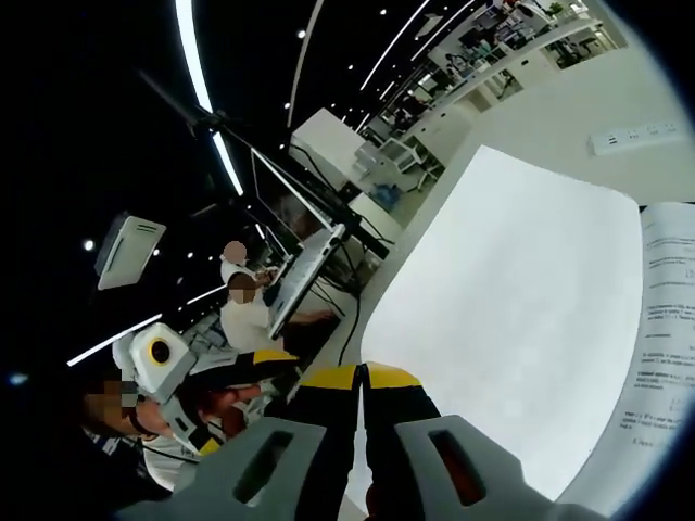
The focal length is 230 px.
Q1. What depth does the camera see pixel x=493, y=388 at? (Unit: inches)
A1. 5.4 in

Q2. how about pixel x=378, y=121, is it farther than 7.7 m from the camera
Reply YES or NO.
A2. NO

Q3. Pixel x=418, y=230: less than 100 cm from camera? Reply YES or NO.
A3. YES

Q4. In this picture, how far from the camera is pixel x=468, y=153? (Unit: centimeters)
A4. 53.5 cm

